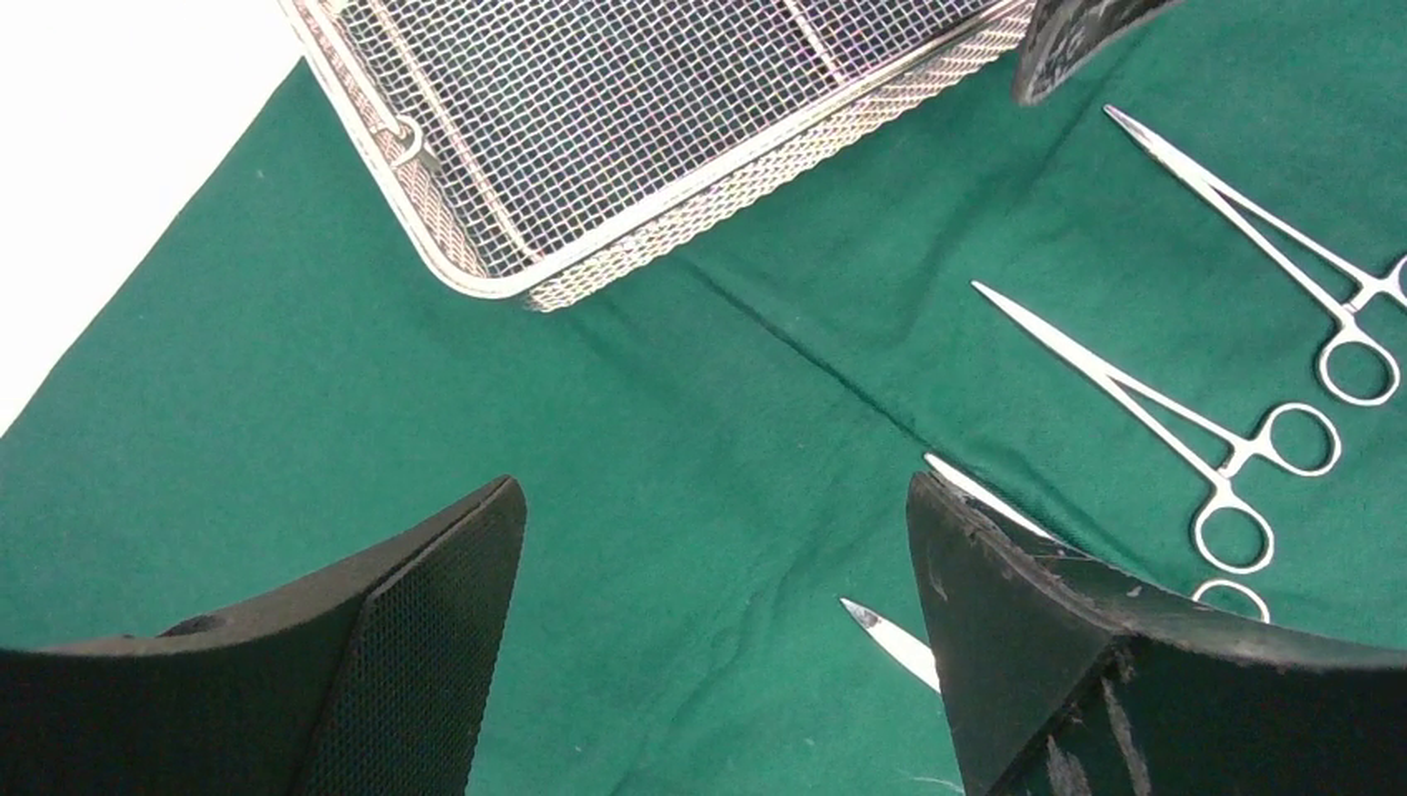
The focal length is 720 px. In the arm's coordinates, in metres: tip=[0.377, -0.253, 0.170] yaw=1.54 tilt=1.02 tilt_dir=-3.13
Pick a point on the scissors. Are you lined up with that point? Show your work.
Scissors: at (1374, 286)
Where the gripper would land if it went straight down: (743, 498)
Error right in the picture ~ 0.258 m
Error up in the picture ~ 0.085 m
Picture right, in the arm's axes = (cos(yaw), sin(yaw)) = (cos(1.54), sin(1.54)) = (0.031, 1.000)
Picture up, in the arm's axes = (-sin(yaw), cos(yaw)) = (-1.000, 0.031)
Move = error right * picture right + error up * picture up = 0.258 * (0.031, 1.000) + 0.085 * (-1.000, 0.031) = (-0.077, 0.261) m
Goal = tip + move = (0.377, -0.253) + (-0.077, 0.261) = (0.300, 0.008) m
Length of the move = sqrt((-0.077)**2 + 0.261**2) = 0.272 m
Lined up (within 0.02 m)? 0.272 >= 0.02, so no
